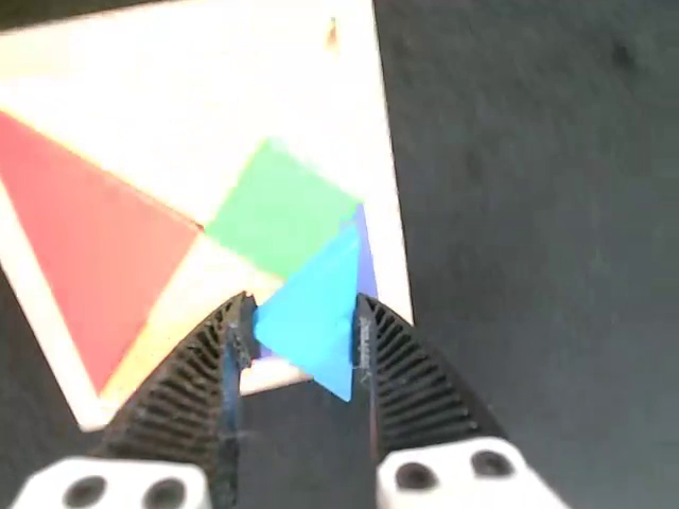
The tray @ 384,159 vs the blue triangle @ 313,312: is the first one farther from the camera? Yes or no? yes
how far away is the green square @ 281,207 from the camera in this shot 15.1 cm
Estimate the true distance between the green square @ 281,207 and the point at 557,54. 10.5 cm
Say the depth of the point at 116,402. 17.0 cm
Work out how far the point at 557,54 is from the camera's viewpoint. 16.1 cm
